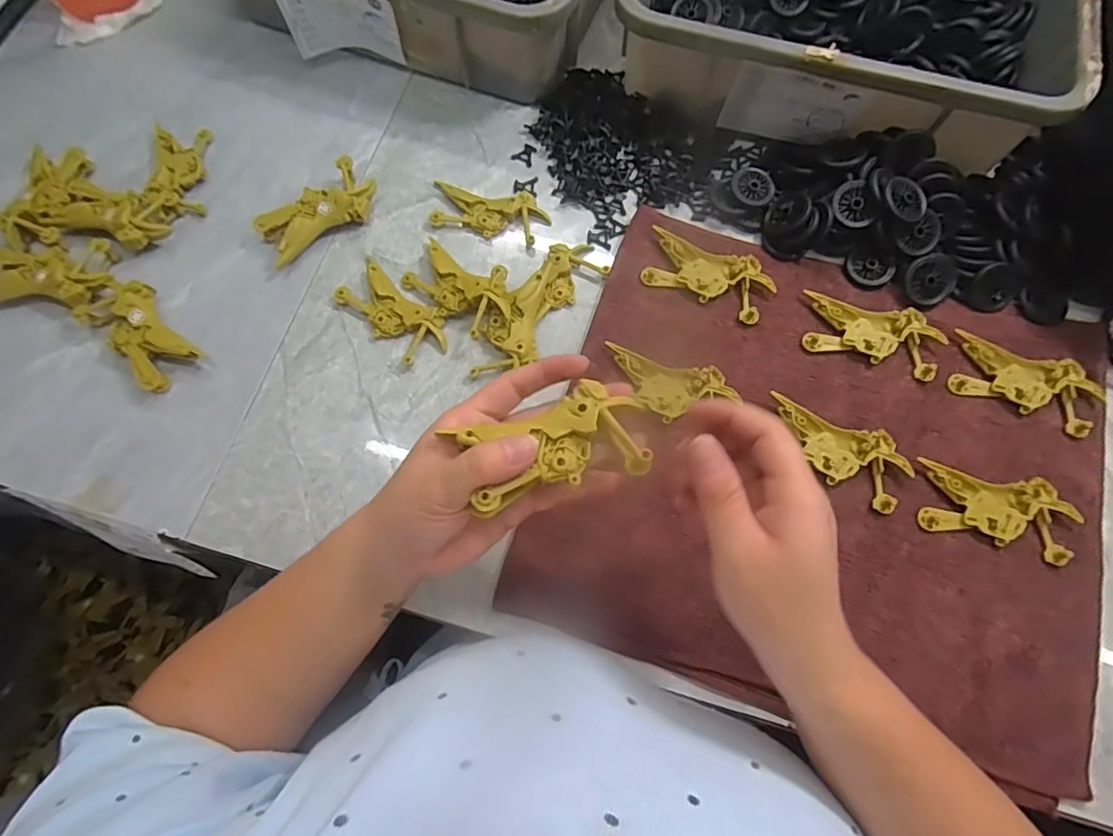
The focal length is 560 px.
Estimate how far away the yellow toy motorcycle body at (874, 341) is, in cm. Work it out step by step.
Edges: (810, 305), (948, 342)
Actual size ≈ 11.2 cm
Size in the image = √((948 - 810)² + (342 - 305)²) = 143 px
Depth = focal length · actual size / size in the image = 560 · 11.2 / 143 = 43.9 cm
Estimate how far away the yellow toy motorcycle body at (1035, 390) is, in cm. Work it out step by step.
Edges: (956, 340), (1104, 394)
Actual size ≈ 11.8 cm
Size in the image = √((1104 - 956)² + (394 - 340)²) = 158 px
Depth = focal length · actual size / size in the image = 560 · 11.8 / 158 = 41.8 cm
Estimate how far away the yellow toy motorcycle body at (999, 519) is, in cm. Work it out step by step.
Edges: (927, 478), (1084, 522)
Actual size ≈ 11.3 cm
Size in the image = √((1084 - 927)² + (522 - 478)²) = 163 px
Depth = focal length · actual size / size in the image = 560 · 11.3 / 163 = 38.8 cm
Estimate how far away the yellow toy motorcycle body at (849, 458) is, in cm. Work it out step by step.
Edges: (770, 393), (915, 475)
Actual size ≈ 12.0 cm
Size in the image = √((915 - 770)² + (475 - 393)²) = 167 px
Depth = focal length · actual size / size in the image = 560 · 12.0 / 167 = 40.2 cm
